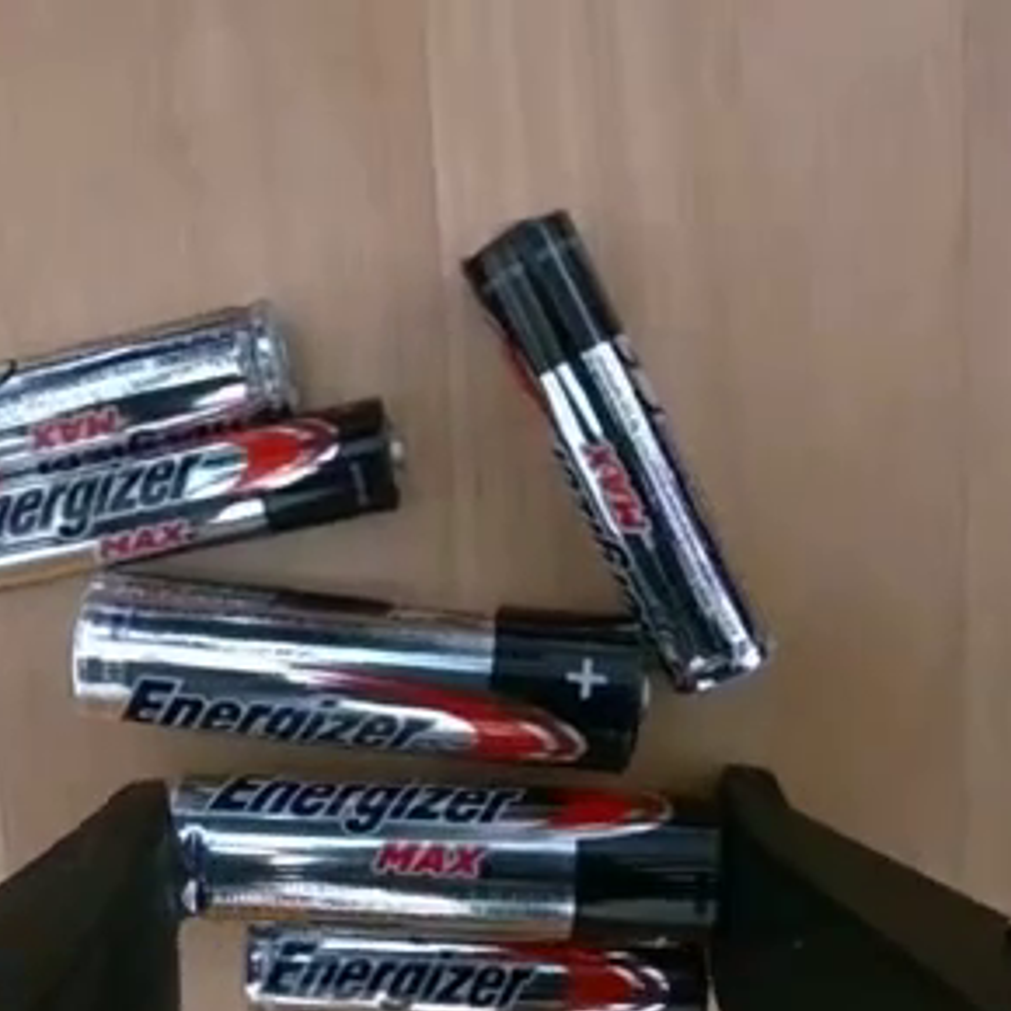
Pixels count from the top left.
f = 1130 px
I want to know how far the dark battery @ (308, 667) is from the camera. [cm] That's 8.7 cm.
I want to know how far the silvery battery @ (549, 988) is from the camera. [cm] That's 9.1 cm.
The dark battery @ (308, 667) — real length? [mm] It's about 45 mm long.
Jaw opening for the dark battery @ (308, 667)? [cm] Roughly 1.1 cm.
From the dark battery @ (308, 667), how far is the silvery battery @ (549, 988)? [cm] roughly 3.3 cm
